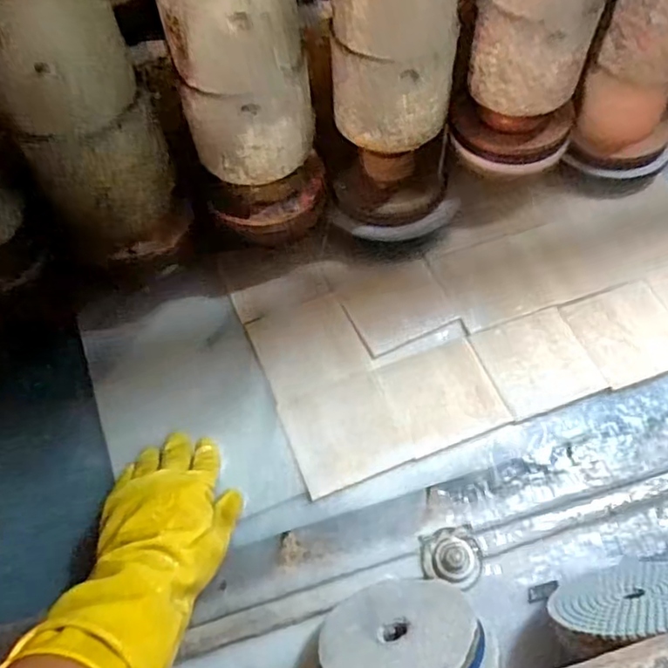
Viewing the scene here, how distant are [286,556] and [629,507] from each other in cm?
28.9

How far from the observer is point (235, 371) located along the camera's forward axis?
23.38 inches

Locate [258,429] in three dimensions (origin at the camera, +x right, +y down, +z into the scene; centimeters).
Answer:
(-6.8, 8.6, 56.7)

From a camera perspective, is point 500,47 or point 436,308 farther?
point 436,308

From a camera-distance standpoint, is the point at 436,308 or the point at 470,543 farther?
the point at 436,308

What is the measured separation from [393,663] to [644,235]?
1.563 ft

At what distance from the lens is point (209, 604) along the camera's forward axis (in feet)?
1.642

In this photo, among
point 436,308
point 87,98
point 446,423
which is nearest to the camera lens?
point 87,98

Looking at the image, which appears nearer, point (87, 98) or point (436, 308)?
point (87, 98)

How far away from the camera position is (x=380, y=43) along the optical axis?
0.467 meters

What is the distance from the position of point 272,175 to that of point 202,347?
0.593 ft

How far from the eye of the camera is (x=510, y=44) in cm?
51.3

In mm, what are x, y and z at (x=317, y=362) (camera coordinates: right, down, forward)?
(-15, 26, 591)

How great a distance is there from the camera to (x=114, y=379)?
593 millimetres

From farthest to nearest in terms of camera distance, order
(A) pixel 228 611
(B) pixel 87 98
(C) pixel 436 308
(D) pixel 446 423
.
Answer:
(C) pixel 436 308
(D) pixel 446 423
(A) pixel 228 611
(B) pixel 87 98

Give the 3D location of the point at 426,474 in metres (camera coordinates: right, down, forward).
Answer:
(0.079, 0.120, 0.540)

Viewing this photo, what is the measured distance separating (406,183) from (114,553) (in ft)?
1.378

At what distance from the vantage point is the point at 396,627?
0.459 meters

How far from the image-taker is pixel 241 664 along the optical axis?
1.595 ft

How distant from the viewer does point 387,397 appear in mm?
572

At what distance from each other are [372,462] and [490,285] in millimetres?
214

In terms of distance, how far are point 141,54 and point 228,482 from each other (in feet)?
1.135

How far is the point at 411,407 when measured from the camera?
56.6 centimetres
